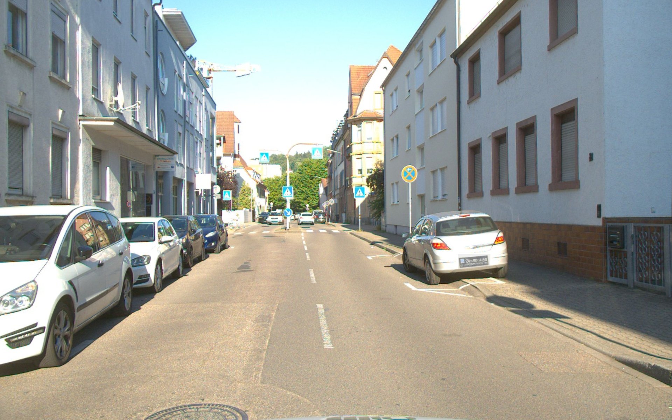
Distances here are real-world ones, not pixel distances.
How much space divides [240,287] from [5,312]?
21.4ft

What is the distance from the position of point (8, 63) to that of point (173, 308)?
758 cm

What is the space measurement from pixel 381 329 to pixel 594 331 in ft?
8.96

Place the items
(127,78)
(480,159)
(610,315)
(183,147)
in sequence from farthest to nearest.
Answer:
(183,147), (127,78), (480,159), (610,315)

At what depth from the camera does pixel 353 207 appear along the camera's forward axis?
6399cm

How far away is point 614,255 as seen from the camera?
36.2ft

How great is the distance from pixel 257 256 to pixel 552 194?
35.8 ft

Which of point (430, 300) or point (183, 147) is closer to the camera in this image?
point (430, 300)

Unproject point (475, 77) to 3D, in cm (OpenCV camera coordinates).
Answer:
(469, -431, 1979)

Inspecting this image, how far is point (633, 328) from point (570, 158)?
625 cm

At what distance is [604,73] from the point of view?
11.2 metres

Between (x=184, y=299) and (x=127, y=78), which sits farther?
(x=127, y=78)

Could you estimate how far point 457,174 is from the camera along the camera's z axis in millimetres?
21875

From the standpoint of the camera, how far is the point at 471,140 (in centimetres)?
1965

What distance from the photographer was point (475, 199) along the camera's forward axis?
19.3 meters

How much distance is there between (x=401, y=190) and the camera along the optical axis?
33.4 meters

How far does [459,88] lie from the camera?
68.1ft

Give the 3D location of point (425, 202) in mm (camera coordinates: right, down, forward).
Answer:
(4030, -167, 27061)

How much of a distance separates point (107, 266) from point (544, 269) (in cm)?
993

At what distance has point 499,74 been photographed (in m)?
16.9

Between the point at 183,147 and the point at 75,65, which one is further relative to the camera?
the point at 183,147

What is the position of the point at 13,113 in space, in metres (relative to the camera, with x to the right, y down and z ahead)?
(-7.59, -2.05, 13.08)

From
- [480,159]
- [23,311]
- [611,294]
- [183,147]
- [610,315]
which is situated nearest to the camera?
[23,311]
